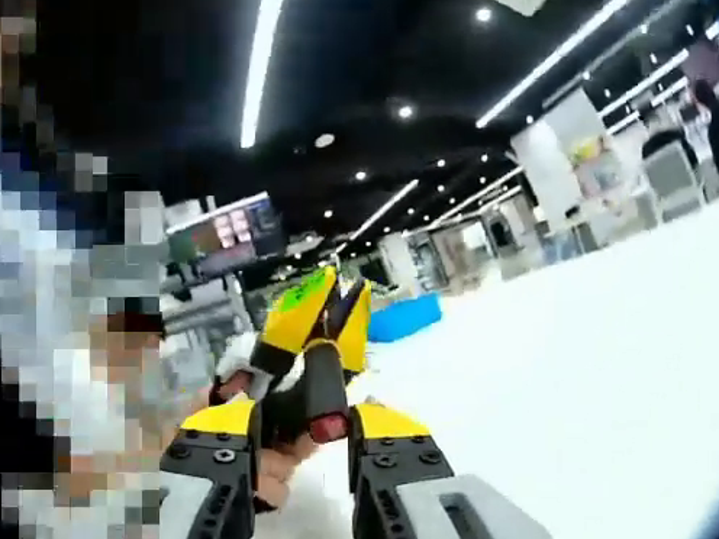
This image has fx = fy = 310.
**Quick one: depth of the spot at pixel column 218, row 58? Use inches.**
76.3 inches

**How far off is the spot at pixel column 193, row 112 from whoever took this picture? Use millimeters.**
2395 millimeters

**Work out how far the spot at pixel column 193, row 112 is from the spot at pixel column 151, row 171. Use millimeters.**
1059 millimeters

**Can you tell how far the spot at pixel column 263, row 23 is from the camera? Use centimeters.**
148.0 centimeters

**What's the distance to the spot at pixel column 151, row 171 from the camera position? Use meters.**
2.886 meters

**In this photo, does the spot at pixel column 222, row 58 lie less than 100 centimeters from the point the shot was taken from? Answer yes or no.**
no

